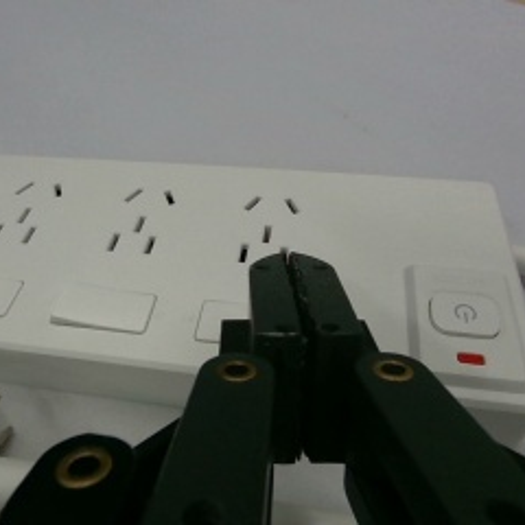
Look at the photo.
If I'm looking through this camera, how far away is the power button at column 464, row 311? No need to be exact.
13 centimetres

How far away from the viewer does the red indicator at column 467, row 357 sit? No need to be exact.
12 centimetres

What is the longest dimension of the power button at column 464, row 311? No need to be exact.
2 centimetres

